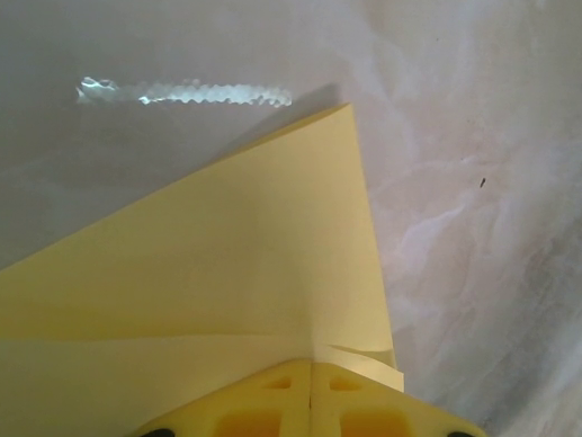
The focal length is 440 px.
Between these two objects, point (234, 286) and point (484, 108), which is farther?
point (484, 108)

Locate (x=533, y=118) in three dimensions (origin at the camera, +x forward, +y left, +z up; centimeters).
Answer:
(11.2, -6.3, 2.6)

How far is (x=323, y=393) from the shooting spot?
0.248 feet

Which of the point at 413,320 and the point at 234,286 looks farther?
the point at 413,320

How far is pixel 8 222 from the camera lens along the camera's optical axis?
52 mm

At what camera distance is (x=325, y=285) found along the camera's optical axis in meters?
0.085

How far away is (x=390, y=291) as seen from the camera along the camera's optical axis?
10.0 centimetres

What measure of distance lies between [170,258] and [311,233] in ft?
0.086

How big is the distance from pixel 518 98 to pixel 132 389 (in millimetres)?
104

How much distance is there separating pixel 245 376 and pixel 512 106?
87 millimetres

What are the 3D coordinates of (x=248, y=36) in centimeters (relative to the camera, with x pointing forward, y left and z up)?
(6.1, 0.6, 2.5)

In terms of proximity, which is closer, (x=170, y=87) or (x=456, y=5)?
(x=170, y=87)

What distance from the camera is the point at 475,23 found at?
8.7 cm

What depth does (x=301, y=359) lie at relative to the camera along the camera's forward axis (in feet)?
0.295

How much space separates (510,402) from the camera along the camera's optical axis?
172 millimetres

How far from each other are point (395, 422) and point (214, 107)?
56mm

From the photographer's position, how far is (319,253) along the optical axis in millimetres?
81

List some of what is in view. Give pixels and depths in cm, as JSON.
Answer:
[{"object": "paper", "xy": [235, 275], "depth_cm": 7.2}]
